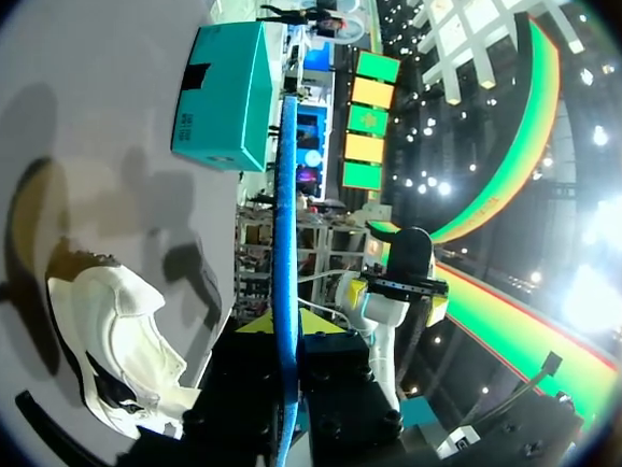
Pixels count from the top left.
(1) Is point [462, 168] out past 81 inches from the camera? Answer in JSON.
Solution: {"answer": true}
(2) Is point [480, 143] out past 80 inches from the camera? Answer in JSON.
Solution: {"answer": true}
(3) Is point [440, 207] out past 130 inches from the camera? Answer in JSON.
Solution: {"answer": true}
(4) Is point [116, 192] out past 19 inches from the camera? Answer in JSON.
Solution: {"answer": false}
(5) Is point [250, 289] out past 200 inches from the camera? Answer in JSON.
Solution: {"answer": false}
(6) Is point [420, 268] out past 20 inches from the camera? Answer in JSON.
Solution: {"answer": false}
